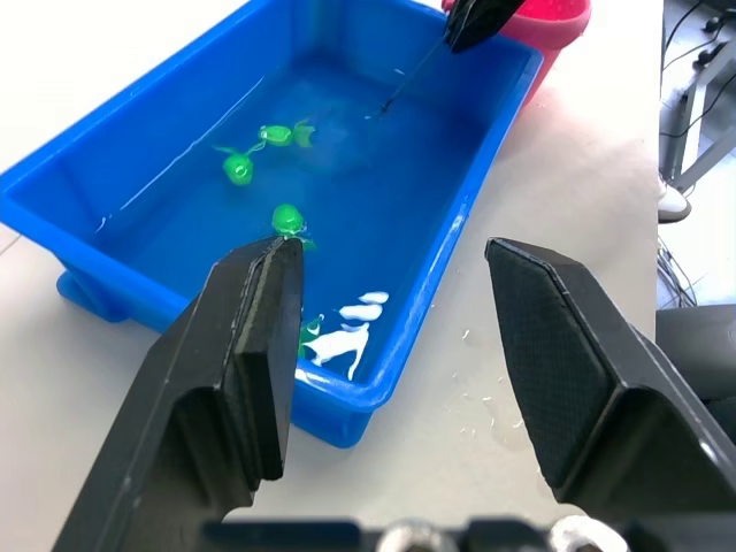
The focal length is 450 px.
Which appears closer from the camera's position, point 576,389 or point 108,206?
point 576,389

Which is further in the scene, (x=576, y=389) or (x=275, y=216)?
(x=275, y=216)

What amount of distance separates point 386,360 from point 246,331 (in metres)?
0.112

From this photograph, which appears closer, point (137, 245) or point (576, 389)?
point (576, 389)

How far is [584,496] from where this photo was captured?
6.6 centimetres

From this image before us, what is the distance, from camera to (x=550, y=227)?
32.6cm

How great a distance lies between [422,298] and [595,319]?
0.389 feet

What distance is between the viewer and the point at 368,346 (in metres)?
0.229

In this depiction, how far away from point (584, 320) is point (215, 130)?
0.911ft

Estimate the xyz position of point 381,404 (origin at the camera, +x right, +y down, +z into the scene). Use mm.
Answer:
(5, 44, 156)

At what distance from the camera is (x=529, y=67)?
10.96 inches

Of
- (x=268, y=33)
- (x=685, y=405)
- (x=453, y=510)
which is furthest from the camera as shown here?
(x=268, y=33)

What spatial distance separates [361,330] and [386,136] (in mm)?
156

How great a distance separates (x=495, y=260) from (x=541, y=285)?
0.89 inches

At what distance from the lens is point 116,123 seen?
0.210 meters

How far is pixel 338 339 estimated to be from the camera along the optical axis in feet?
0.747

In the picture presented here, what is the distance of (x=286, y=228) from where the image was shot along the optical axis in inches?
10.02

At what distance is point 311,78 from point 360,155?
0.272 feet

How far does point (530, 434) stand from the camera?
0.079 meters

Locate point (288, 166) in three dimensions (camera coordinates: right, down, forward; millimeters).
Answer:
(-49, -70, 287)

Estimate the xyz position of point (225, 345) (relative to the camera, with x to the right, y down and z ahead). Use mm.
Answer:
(-18, 9, 59)

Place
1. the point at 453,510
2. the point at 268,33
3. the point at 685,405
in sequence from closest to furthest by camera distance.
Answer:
the point at 685,405, the point at 453,510, the point at 268,33

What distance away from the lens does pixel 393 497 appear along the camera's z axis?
0.683 ft
